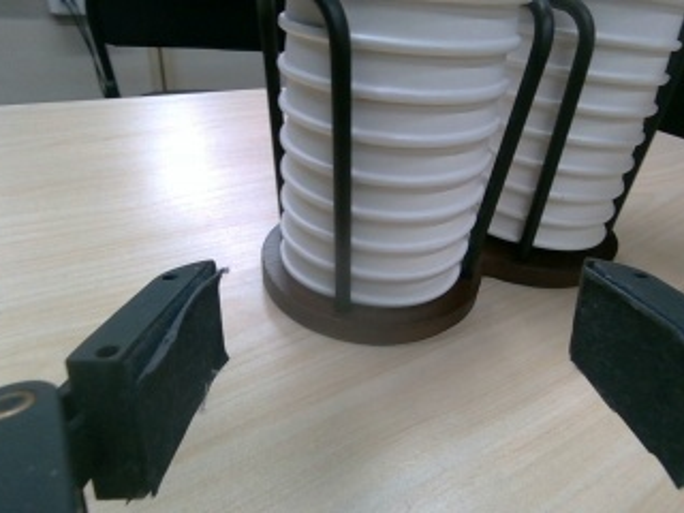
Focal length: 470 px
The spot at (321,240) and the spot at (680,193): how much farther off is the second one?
172 mm
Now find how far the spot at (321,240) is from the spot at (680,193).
328 mm
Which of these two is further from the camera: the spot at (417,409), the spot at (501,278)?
the spot at (501,278)
